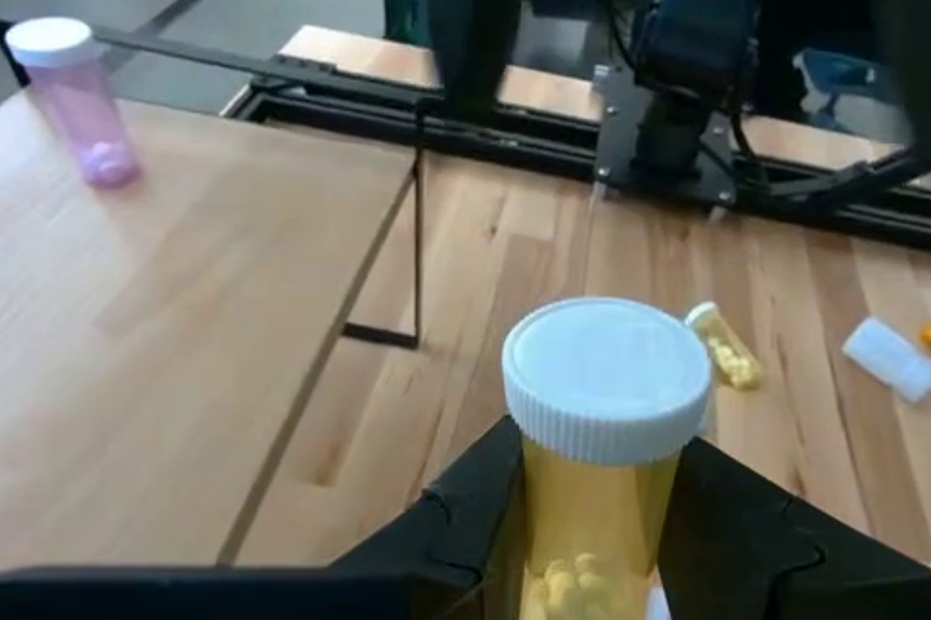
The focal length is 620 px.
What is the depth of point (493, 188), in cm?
54.3
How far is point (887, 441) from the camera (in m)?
0.42
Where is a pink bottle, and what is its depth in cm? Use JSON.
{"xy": [52, 46], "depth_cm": 22.6}
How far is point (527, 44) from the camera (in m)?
2.49
